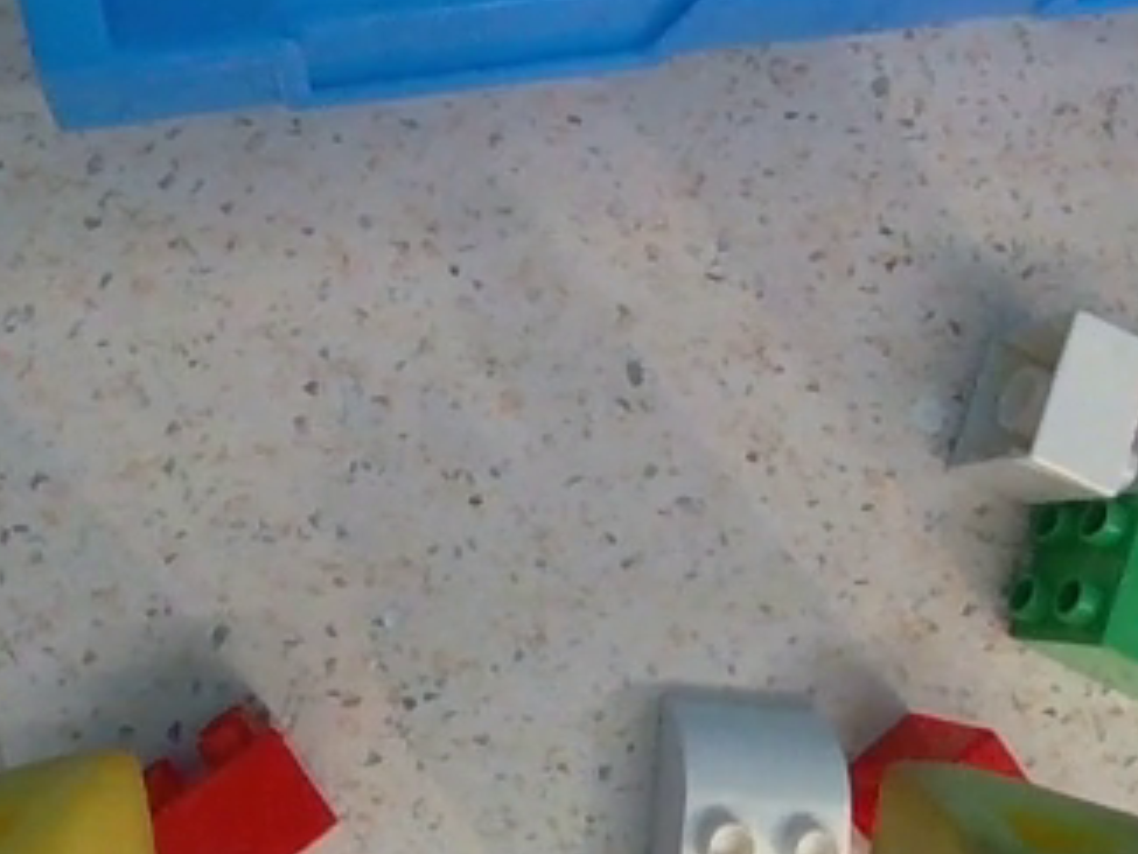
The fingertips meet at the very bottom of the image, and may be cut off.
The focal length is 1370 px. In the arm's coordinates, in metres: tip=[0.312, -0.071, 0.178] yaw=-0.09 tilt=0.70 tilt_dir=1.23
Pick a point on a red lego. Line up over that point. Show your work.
Red lego: pixel (229, 824)
Going straight down, the gripper lands at: (331, 693)
Error right in the image ≈ -0.018 m
Error up in the image ≈ -0.019 m
Image right, in the arm's axes = (cos(yaw), sin(yaw)) = (cos(-0.09), sin(-0.09)) = (0.996, -0.090)
Image up, in the arm's axes = (-sin(yaw), cos(yaw)) = (0.090, 0.996)
Move = error right × image right + error up × image up = -0.018 × (0.996, -0.090) + (-0.019) × (0.090, 0.996) = (-0.020, -0.017) m
Target = tip + move = (0.312, -0.071) + (-0.020, -0.017) = (0.292, -0.088) m
Length of the move = √((-0.020)² + (-0.017)²) = 0.026 m
Lined up before moving (within 0.02 m)? 0.026 ≥ 0.02, so no
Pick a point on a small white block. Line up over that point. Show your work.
Small white block: pixel (751, 775)
Going straight down, the gripper lands at: (331, 693)
Error right in the image ≈ 0.075 m
Error up in the image ≈ -0.014 m
Image right, in the arm's axes = (cos(yaw), sin(yaw)) = (cos(-0.09), sin(-0.09)) = (0.996, -0.090)
Image up, in the arm's axes = (-sin(yaw), cos(yaw)) = (0.090, 0.996)
Move = error right × image right + error up × image up = 0.075 × (0.996, -0.090) + (-0.014) × (0.090, 0.996) = (0.073, -0.021) m
Target = tip + move = (0.312, -0.071) + (0.073, -0.021) = (0.385, -0.092) m
Length of the move = √(0.073² + (-0.021)²) = 0.076 m
Lined up before moving (within 0.02 m)? 0.076 ≥ 0.02, so no
